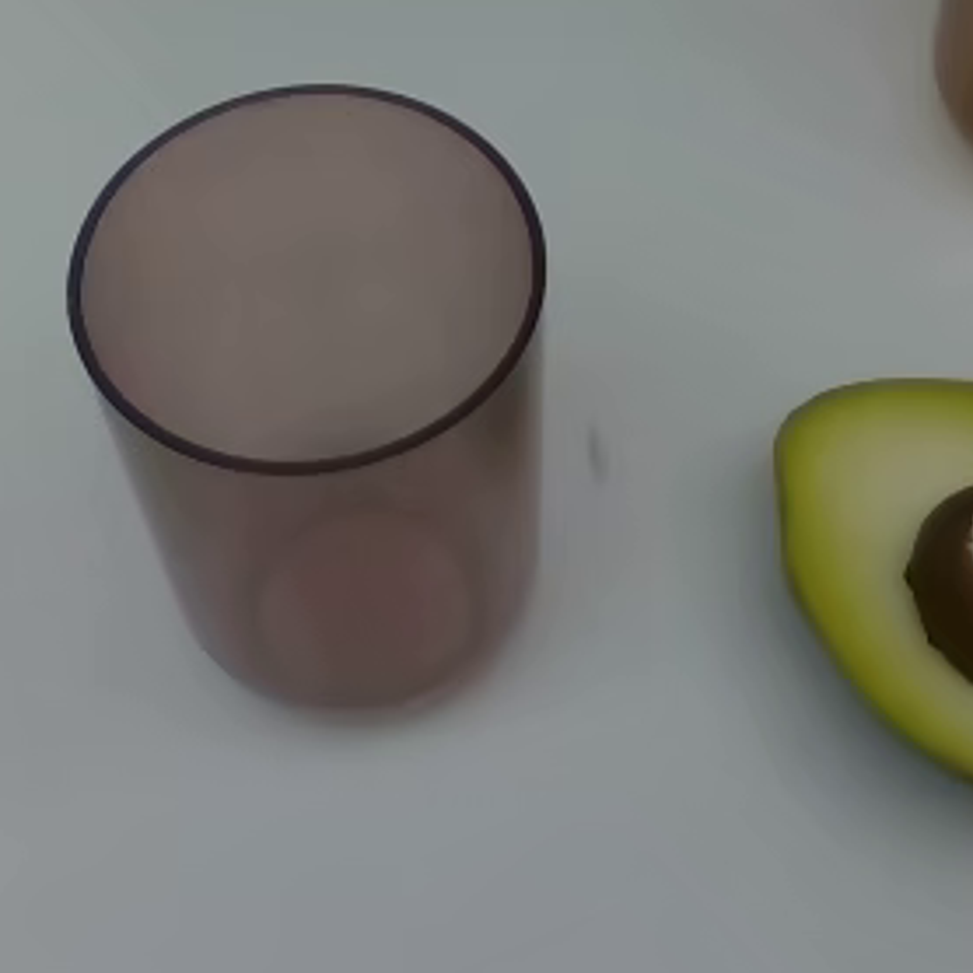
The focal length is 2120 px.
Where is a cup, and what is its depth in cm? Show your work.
Location: (306, 278)
Opposite edges: (308, 89), (308, 705)
Size in pixels = 705 - 89 = 616 px
Actual size: about 10.9 cm
Depth = focal length * actual size / size in pixels = 2120 * 10.9 / 616 = 37.5 cm
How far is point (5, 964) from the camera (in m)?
0.362
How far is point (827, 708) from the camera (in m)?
0.379
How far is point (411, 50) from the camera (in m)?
0.475
